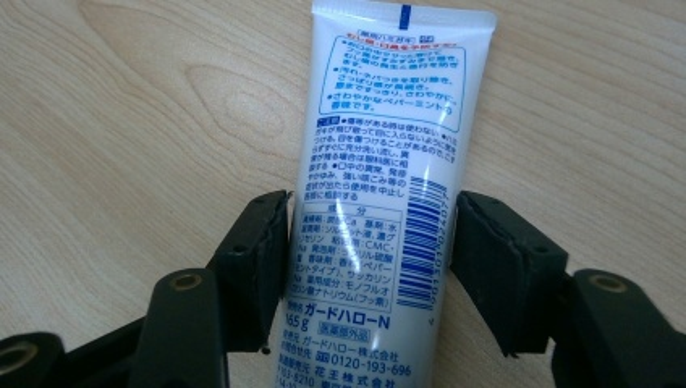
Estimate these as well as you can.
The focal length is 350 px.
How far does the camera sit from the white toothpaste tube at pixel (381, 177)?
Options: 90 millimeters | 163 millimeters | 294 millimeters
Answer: 90 millimeters
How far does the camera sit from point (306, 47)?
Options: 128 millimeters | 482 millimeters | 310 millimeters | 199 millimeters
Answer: 128 millimeters
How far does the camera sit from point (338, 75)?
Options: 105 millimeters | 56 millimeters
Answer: 105 millimeters
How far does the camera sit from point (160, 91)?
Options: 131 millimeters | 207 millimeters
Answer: 131 millimeters
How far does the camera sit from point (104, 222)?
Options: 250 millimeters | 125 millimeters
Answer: 125 millimeters
